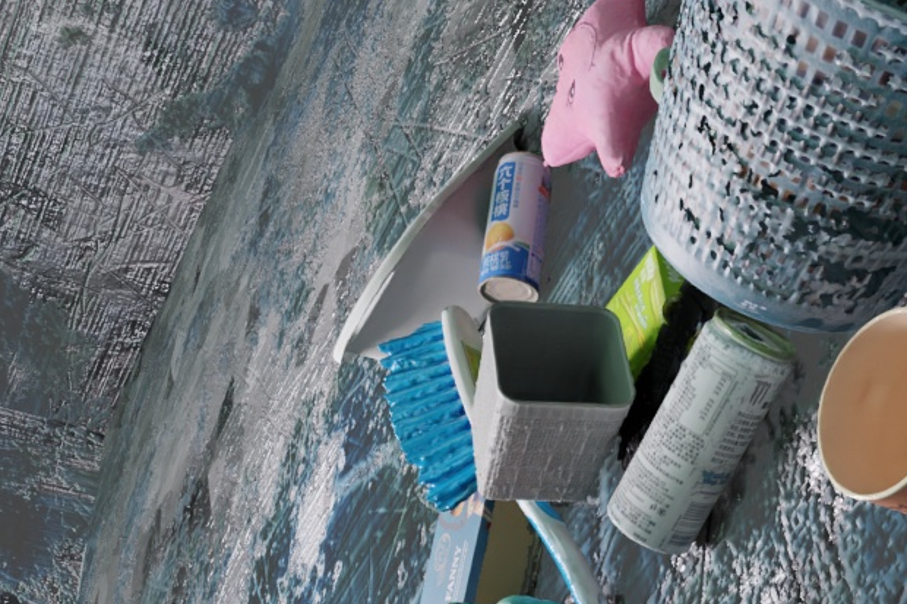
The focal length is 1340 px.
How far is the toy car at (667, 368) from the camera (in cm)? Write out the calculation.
Edge pixels: (710, 297), (619, 454)
True size: about 11.8 cm
Size in pixels = sqrt((710 - 619)^2 + (454 - 297)^2) = 181 px
Distance = focal length * true size / size in pixels = 1340 * 11.8 / 181 = 87.4 cm
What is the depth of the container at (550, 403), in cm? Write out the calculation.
Edge pixels: (549, 303), (549, 502)
True size: about 13.4 cm
Size in pixels = 502 - 303 = 199 px
Distance = focal length * true size / size in pixels = 1340 * 13.4 / 199 = 90.2 cm
